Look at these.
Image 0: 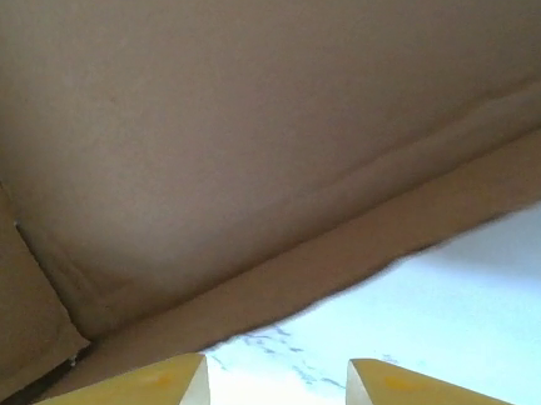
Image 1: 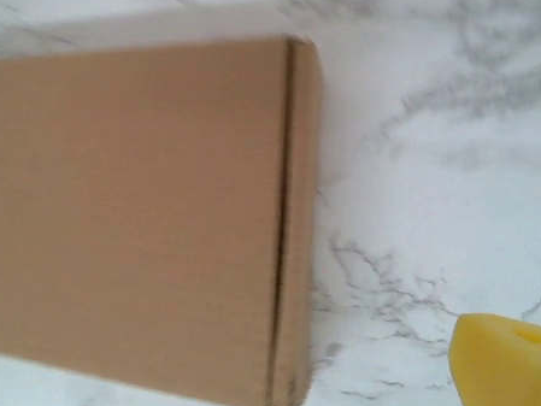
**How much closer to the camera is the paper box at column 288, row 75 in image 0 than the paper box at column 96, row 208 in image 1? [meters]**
0.091 m.

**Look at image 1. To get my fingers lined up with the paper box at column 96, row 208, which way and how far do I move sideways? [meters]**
0.061 m left.

